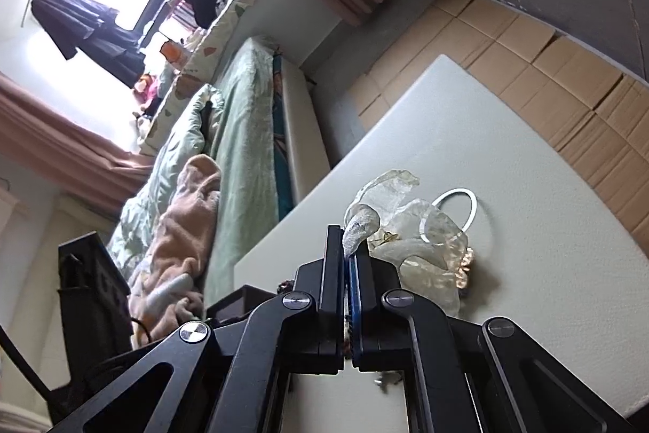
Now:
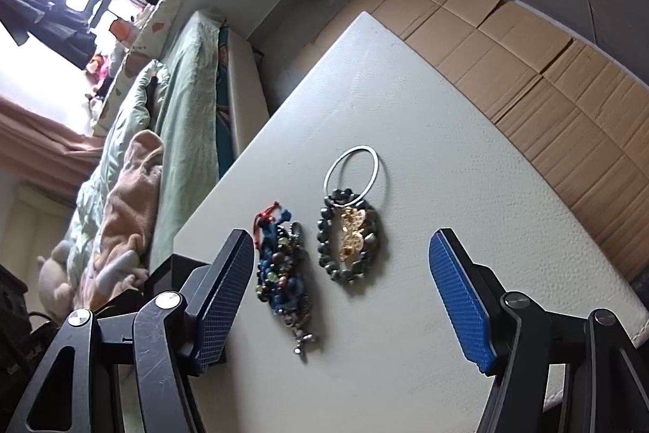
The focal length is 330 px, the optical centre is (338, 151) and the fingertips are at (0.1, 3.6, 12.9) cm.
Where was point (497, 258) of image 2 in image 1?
[581, 295]
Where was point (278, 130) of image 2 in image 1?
[355, 167]
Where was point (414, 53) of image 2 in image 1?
[502, 100]
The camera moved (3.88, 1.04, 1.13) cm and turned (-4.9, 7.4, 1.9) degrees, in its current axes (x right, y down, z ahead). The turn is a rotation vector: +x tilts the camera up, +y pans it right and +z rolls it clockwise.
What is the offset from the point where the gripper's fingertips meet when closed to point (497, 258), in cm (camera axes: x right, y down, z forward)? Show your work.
Same point in image 1: (581, 295)
Lens distortion: too large to triangulate
Depth: about 14.7 cm
Right of the camera: about 8.0 cm
Down from the camera: about 5.4 cm
Offset = (right, down, depth) - fingertips = (8.0, 5.4, 14.7) - (0.1, 3.6, 12.9) = (7.9, 1.8, 1.8) cm
Between the fingers? no
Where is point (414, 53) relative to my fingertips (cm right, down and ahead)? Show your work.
Same point in image 1: (502, 100)
Lens distortion: too large to triangulate
Depth: about 24.9 cm
Right of the camera: about 6.0 cm
Down from the camera: about -7.8 cm
Offset = (right, down, depth) - fingertips = (6.0, -7.8, 24.9) - (0.1, 3.6, 12.9) = (5.9, -11.4, 12.0) cm
Between the fingers? no
